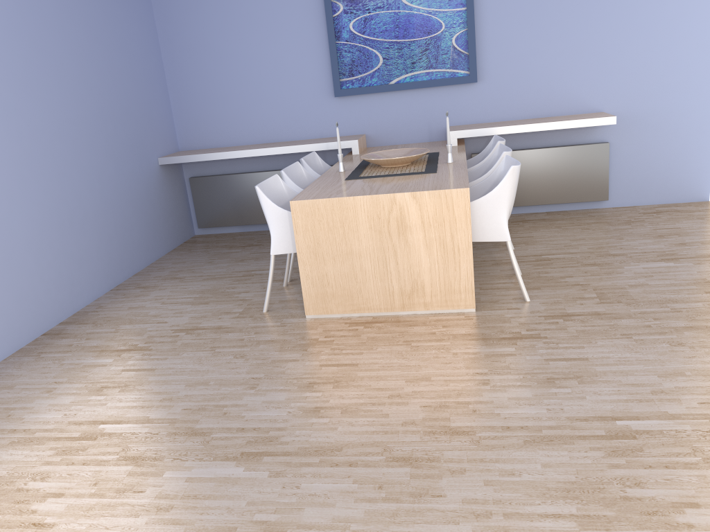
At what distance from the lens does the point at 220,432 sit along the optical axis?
2.56m

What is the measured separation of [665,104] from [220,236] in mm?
4158

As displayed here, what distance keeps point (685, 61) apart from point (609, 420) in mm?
3922

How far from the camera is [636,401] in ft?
8.05

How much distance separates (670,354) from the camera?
279 cm

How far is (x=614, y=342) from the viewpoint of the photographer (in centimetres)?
296

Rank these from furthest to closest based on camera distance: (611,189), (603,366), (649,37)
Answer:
1. (611,189)
2. (649,37)
3. (603,366)

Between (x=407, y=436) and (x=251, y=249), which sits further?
(x=251, y=249)

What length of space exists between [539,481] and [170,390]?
1.77 meters

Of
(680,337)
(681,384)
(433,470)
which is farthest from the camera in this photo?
(680,337)

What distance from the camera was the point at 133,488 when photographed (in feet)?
7.38

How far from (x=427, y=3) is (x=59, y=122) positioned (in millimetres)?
3039

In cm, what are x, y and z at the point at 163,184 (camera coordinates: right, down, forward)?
(-174, -74, 560)

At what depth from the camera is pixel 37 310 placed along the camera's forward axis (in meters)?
3.88

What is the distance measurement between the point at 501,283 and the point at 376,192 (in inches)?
42.0

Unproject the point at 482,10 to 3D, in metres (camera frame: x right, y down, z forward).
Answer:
(1.07, -2.14, 5.16)

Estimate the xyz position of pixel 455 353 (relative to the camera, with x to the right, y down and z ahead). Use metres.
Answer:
(0.50, 0.43, 3.03)

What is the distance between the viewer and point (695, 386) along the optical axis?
8.23 ft

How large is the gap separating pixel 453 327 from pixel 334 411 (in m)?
0.99

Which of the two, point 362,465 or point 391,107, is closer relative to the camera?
point 362,465

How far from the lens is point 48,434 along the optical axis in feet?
8.83

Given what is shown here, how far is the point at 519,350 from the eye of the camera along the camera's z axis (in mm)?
2991

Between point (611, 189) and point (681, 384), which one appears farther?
point (611, 189)
